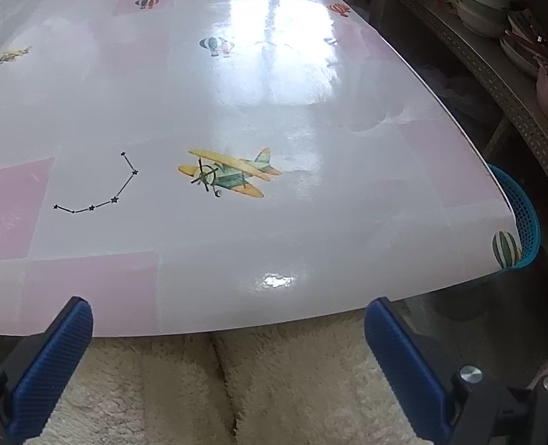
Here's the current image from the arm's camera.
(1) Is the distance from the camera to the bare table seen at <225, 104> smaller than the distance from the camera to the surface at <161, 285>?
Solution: No.
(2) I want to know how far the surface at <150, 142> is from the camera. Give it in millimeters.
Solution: 238 mm.
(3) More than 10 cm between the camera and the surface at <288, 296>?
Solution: Yes.
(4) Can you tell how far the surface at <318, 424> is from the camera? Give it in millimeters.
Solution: 171 mm.
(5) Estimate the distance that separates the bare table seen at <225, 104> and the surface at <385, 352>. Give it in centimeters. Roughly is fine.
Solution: 23 cm.
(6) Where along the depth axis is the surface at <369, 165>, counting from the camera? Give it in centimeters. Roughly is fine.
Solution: 24 cm.
